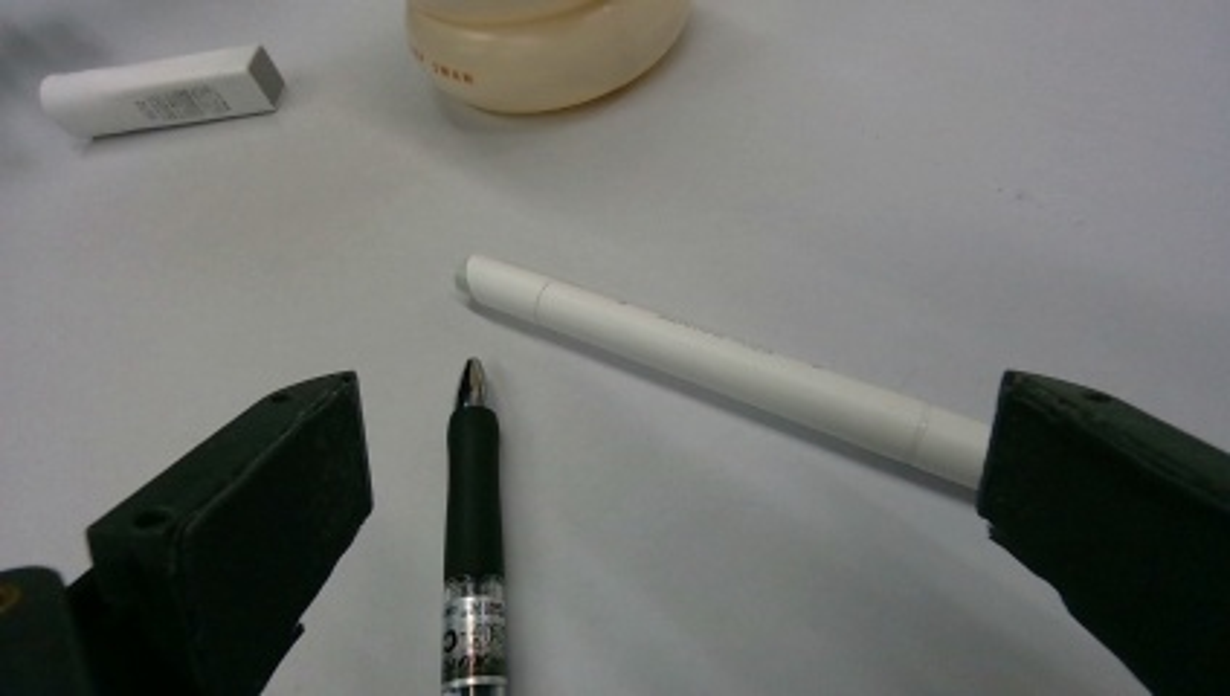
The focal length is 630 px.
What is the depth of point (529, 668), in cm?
11.9
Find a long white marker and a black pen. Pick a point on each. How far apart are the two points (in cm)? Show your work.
Long white marker: at (865, 413), depth ~ 12.6 cm
Black pen: at (477, 662), depth ~ 11.3 cm
Difference in the image plane ~ 8.7 cm
Depth difference = 12.6 - 11.3 = 1.3 cm
Distance = sqrt(difference in the image plane**2 + depth difference**2) = sqrt(8.7**2 + 1.3**2) = 8.8 cm
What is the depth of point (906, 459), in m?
0.125
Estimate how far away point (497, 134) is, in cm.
21.5
